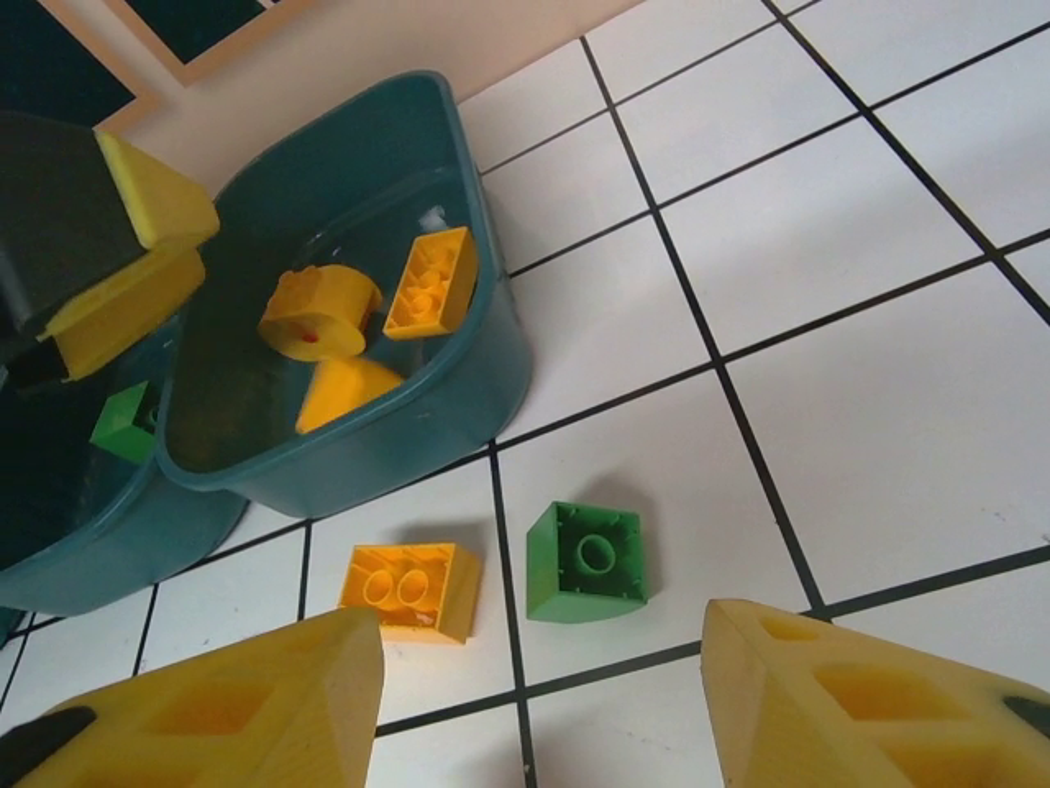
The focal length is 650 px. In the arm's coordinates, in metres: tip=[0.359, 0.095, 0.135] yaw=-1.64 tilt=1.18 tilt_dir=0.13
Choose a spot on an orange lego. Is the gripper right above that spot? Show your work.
Orange lego: at (412, 593)
Where the gripper would land: (734, 769)
Error right in the image: about -0.101 m
Error up in the image: about 0.062 m
Image right, in the arm's axes = (cos(yaw), sin(yaw)) = (cos(-1.64), sin(-1.64)) = (-0.069, -0.998)
Image up, in the arm's axes = (-sin(yaw), cos(yaw)) = (0.998, -0.069)
Move = error right * image right + error up * image up = -0.101 * (-0.069, -0.998) + 0.062 * (0.998, -0.069) = (0.069, 0.097) m
New position = tip + move = (0.359, 0.095) + (0.069, 0.097) = (0.428, 0.192) m
Distance to move = sqrt(0.069^2 + 0.097^2) = 0.119 m
Lined up (within 0.02 m)? 0.119 >= 0.02, so no
